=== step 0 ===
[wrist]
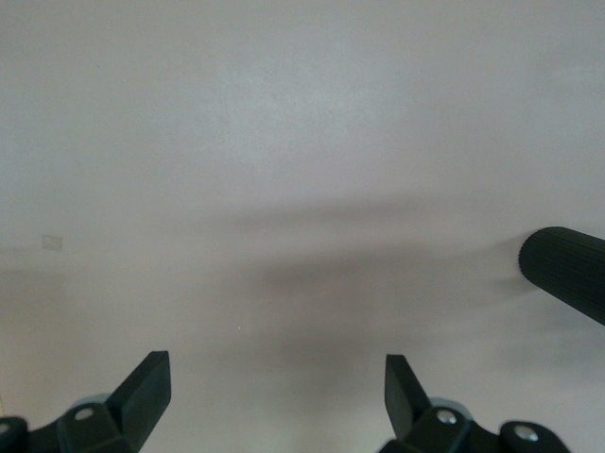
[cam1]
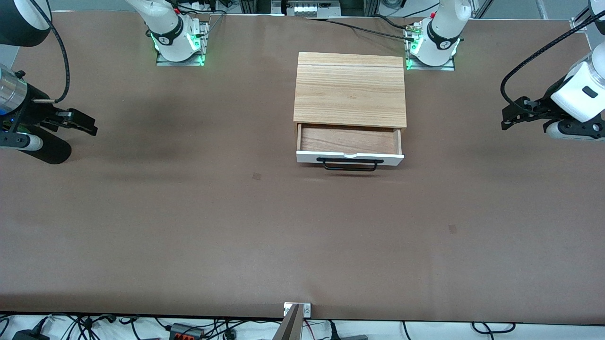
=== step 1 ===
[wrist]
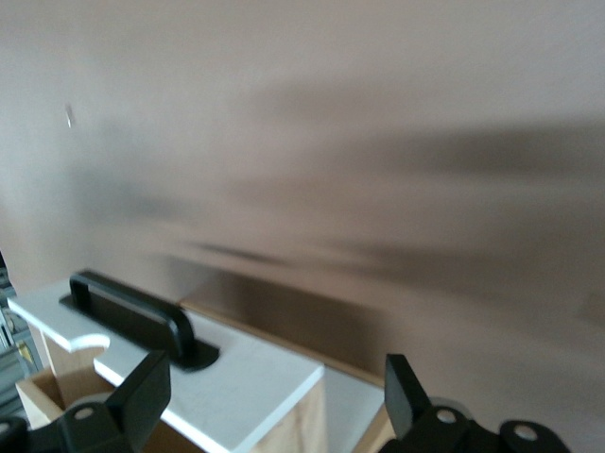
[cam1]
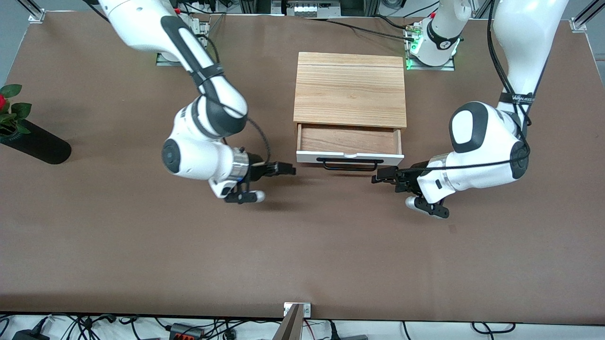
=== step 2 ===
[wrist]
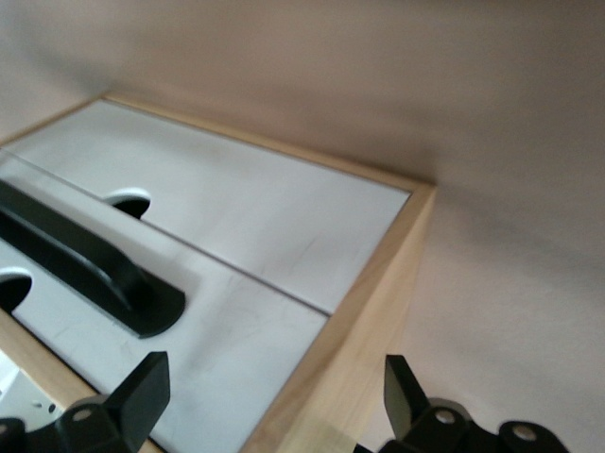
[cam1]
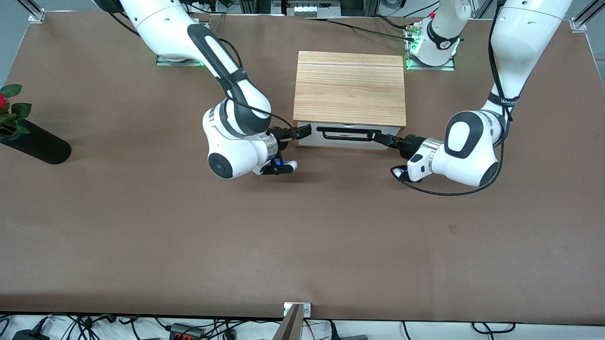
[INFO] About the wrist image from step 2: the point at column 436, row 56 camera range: 6.9 inches.
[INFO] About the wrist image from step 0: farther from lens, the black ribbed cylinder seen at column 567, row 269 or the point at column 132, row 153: The point at column 132, row 153.
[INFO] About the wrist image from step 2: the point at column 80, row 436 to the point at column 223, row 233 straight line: 5.3 inches.
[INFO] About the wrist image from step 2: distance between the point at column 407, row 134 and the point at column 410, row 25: 2.3 inches.
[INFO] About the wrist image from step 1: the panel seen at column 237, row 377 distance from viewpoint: 9.6 inches.
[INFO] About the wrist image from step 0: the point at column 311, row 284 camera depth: 21.6 inches.
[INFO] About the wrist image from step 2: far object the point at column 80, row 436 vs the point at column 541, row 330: The point at column 541, row 330.
